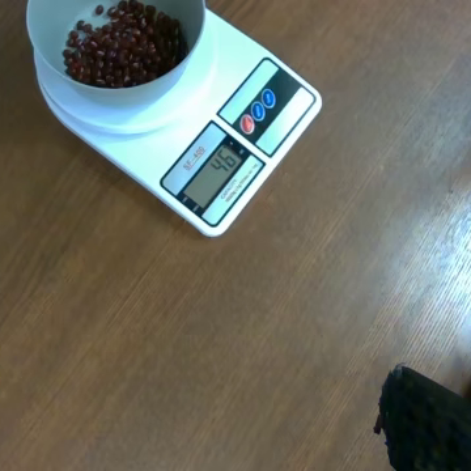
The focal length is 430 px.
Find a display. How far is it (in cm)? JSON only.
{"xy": [223, 164], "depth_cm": 33.3}
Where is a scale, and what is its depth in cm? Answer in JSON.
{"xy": [199, 144], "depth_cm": 33.3}
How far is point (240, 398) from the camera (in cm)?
31.4
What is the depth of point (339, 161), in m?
0.355
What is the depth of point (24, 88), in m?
0.365
